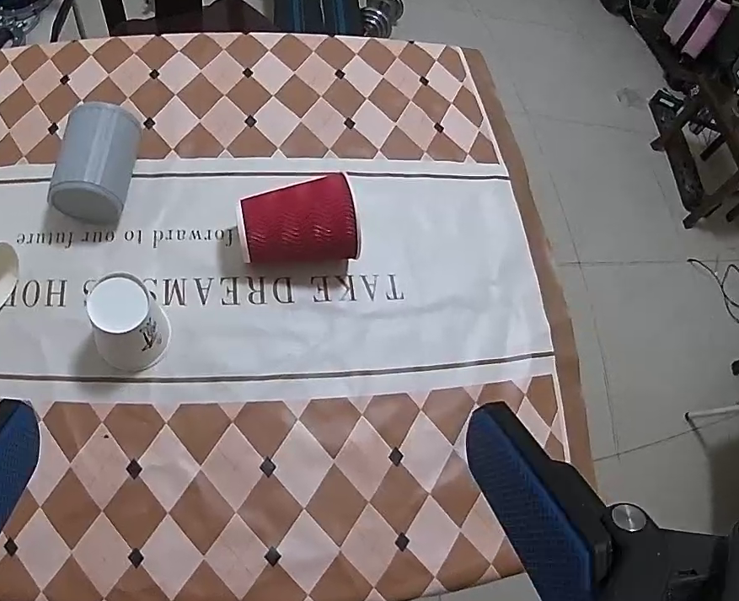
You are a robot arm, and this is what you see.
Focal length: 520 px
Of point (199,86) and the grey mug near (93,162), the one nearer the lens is the grey mug near (93,162).
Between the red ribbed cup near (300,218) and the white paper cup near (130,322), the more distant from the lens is the red ribbed cup.
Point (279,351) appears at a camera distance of 48.6 centimetres.
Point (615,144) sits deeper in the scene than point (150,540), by 145.8 centimetres.
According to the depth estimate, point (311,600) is 41.2 centimetres from the camera.
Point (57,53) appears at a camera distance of 54.2 centimetres.
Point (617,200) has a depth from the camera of 172.7 centimetres.
